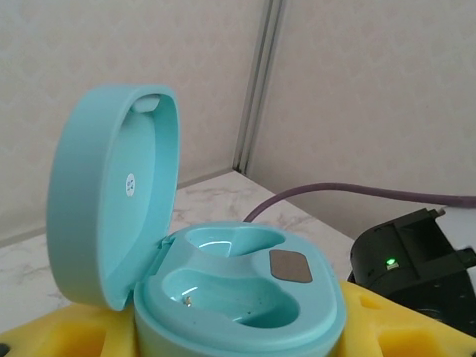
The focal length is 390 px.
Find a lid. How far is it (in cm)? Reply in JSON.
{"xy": [88, 196], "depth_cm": 6.5}
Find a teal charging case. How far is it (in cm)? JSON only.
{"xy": [239, 304], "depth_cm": 8.1}
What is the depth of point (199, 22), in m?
0.72
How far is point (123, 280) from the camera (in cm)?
8.2
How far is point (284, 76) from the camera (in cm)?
88.3
